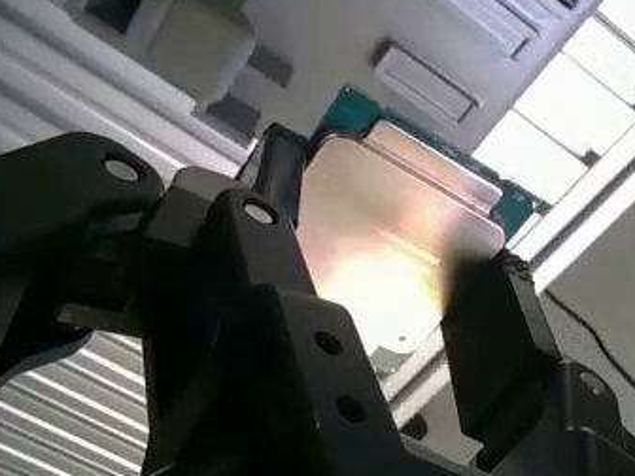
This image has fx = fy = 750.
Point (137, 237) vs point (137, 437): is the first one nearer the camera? Yes
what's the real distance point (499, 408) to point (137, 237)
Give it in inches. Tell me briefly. Point (499, 408) and point (137, 237) are 2.6 inches apart.
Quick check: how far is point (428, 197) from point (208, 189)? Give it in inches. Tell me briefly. The straight-line distance between point (428, 197) and point (208, 189) is 1.6 inches.
